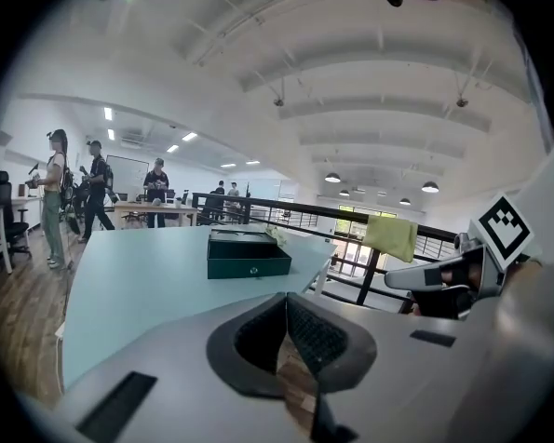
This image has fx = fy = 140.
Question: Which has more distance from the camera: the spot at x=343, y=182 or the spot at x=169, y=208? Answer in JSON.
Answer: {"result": "spot at x=343, y=182"}

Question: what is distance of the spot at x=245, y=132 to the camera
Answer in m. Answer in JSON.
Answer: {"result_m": 2.90}

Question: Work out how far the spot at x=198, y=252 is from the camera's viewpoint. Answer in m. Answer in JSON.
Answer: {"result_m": 0.47}

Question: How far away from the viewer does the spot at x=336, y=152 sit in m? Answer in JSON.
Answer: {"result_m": 4.52}

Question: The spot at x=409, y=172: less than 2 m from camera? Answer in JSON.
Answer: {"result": false}

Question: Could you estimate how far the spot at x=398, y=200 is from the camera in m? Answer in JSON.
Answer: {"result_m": 4.86}

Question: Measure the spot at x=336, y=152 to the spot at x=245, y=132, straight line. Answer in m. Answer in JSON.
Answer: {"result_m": 3.30}

